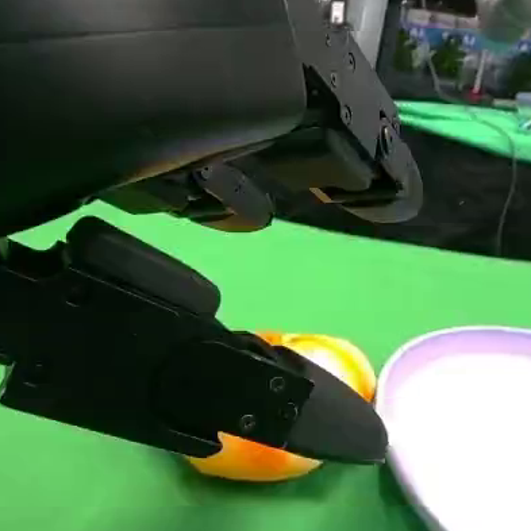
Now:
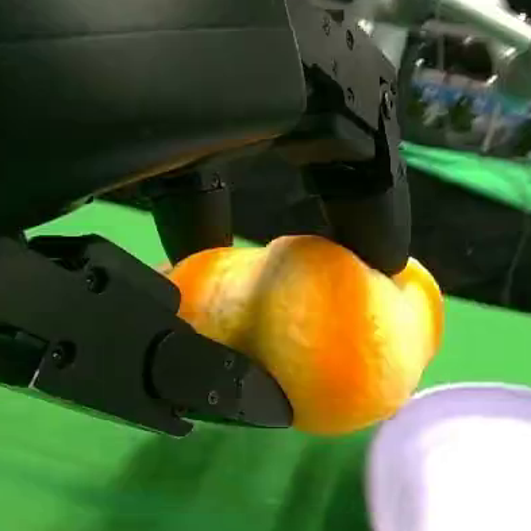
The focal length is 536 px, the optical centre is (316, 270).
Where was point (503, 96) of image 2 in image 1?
[489, 40]
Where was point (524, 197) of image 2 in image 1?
[512, 146]
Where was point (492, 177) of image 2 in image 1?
[481, 128]
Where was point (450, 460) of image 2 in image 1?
[445, 393]
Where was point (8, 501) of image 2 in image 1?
[100, 450]
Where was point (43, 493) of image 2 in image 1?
[125, 442]
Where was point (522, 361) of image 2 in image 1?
[509, 305]
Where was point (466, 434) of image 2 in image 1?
[459, 372]
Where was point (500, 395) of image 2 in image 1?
[486, 337]
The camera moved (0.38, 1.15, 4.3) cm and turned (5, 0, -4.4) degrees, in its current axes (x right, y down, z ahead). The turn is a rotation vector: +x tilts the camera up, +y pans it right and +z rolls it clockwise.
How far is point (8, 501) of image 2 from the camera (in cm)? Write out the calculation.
In image 1: (100, 450)
Lens distortion: too large to triangulate
Estimated depth ~ 17.3 cm
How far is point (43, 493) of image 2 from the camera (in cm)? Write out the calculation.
In image 1: (125, 442)
Lens distortion: small
With the camera's turn undone = (125, 442) rotated by (-5, 0, 4.4) degrees = (104, 479)
Parallax in x = 104 - 43 = 61 px
Pixels from centre = 104 - 316 = -212 px
Depth = (focal length * move right - pixels from centre * move ahead) / parallax = (536 * 0.38 - (-212) * 4.3) / 61 = (203.68 - (-911.6)) / 61 = 1115.28 / 61 = 18.3 cm
